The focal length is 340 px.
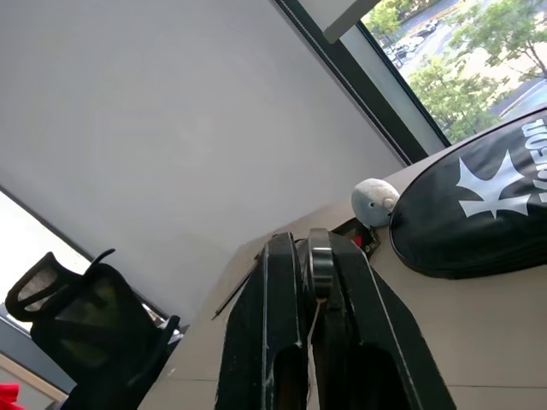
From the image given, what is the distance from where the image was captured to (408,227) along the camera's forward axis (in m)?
0.393

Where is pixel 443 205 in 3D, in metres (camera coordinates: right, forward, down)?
(0.195, 0.372, 0.001)

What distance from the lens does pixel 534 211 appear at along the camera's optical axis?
0.907ft

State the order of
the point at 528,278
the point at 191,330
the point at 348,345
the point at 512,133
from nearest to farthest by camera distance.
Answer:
1. the point at 348,345
2. the point at 528,278
3. the point at 512,133
4. the point at 191,330

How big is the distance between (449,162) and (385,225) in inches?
4.38

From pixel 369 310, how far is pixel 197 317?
30.35 inches

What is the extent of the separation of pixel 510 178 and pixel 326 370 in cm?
34.5

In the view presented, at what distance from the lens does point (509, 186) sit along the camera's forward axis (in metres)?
0.317

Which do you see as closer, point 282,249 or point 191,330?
point 282,249

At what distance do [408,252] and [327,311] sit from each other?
1.111 ft

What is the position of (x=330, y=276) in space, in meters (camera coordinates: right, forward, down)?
(0.013, 0.072, 0.015)

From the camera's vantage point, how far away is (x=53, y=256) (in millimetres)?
1025

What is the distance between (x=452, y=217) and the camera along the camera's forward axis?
0.347 m

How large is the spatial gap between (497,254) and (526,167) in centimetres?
9.8

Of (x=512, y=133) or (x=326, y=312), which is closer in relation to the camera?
(x=326, y=312)

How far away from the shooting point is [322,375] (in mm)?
68

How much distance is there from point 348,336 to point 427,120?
925 mm

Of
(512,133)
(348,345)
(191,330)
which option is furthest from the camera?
(191,330)

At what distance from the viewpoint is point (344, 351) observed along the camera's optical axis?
6.4 centimetres

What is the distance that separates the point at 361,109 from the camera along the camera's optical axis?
0.812m

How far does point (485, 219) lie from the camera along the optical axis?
0.312 metres

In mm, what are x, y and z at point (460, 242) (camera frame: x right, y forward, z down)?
(184, 320, 36)

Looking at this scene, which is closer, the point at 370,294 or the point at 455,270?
the point at 370,294
